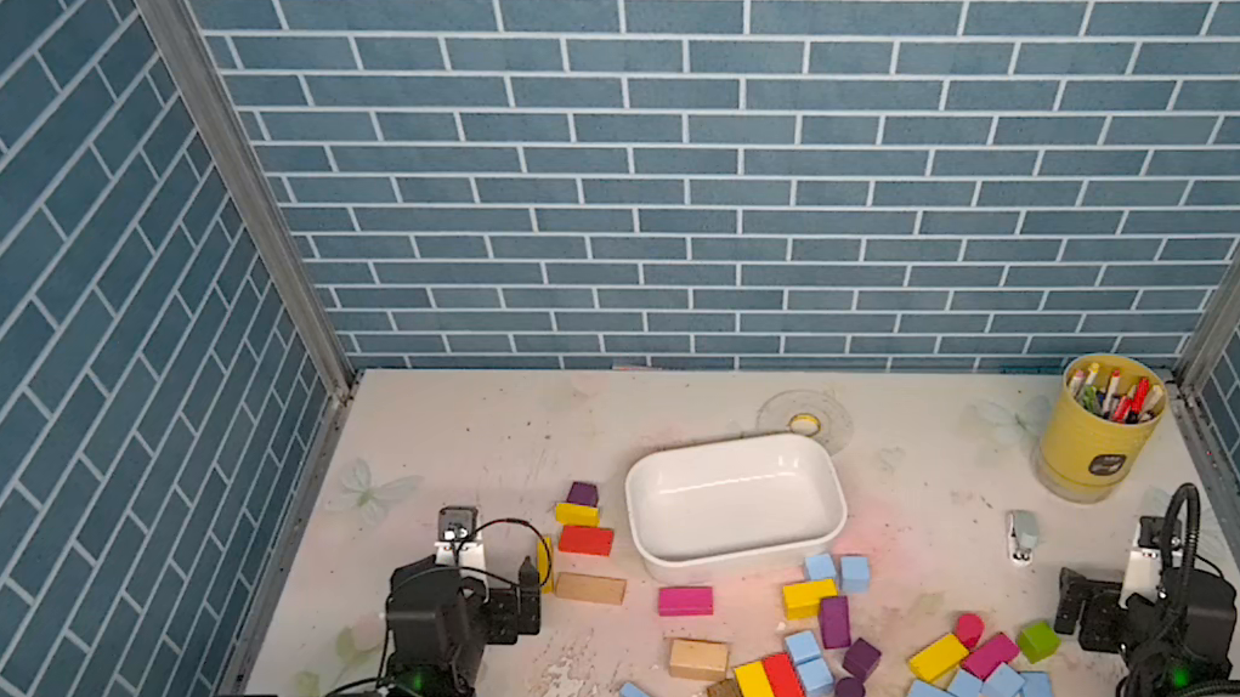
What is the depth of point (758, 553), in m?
0.977
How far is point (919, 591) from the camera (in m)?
1.015
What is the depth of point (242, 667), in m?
1.013
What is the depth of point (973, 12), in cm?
89.2
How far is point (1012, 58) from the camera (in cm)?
93.2
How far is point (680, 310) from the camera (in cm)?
119.0
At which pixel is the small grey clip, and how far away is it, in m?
(1024, 534), 1.029 m
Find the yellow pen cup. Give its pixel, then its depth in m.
(1111, 408), 1.068 m
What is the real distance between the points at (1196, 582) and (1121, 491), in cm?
35.5
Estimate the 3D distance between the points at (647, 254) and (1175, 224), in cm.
64.8
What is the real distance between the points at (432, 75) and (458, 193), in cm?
14.4
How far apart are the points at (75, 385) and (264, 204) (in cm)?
35.5
